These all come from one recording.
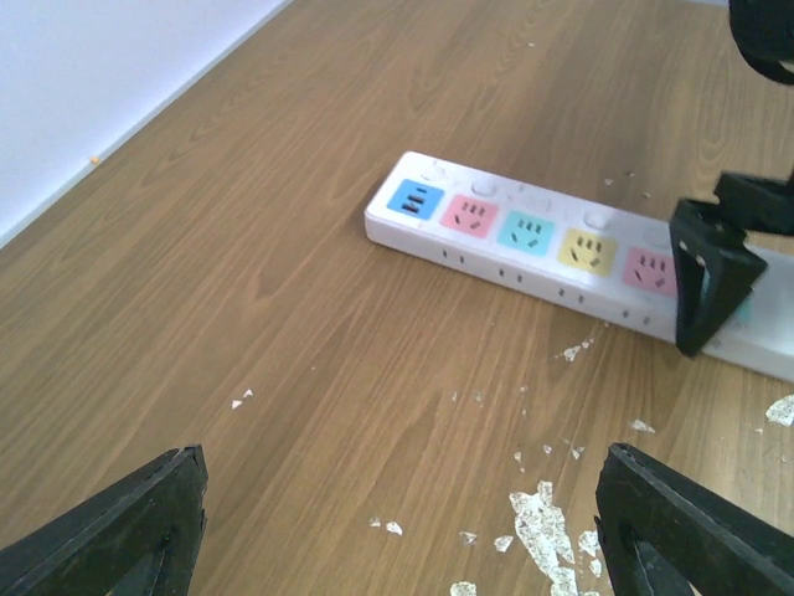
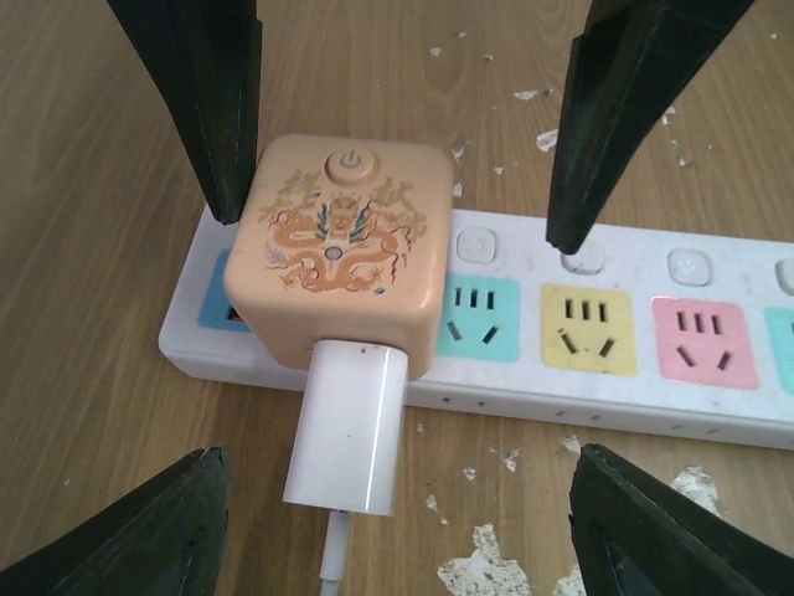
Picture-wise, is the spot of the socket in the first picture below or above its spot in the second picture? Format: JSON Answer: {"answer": "above"}
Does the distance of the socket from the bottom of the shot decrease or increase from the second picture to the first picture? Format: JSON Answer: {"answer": "increase"}
